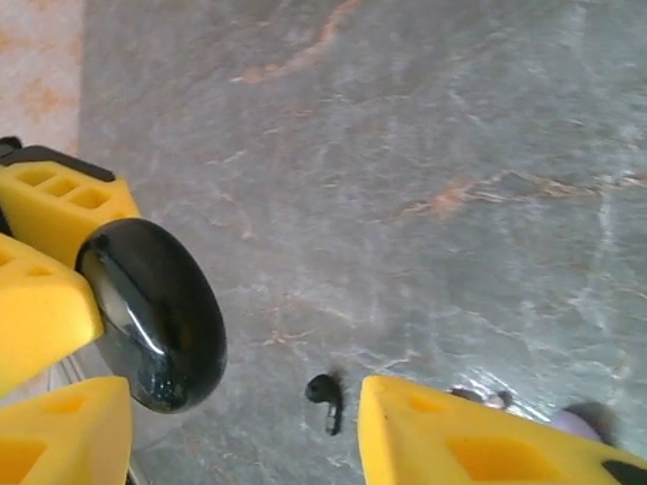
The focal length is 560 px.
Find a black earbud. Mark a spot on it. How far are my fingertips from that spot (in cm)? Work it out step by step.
Where the fingertips would meet: pixel (244, 400), depth: about 9.3 cm
Black earbud: pixel (324, 389), depth: about 28.8 cm
Forward = object depth - fingertip depth = 28.8 - 9.3 = 19.5 cm
Right of the fingertips: about 4.2 cm
Down from the fingertips: about 6.7 cm
Straight-line distance = sqrt(forward^2 + right^2 + down^2) = sqrt(19.5^2 + 4.2^2 + 6.7^2) = 21.0 cm
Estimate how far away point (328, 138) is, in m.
0.293
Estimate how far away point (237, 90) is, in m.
0.368
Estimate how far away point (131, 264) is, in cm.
12.6
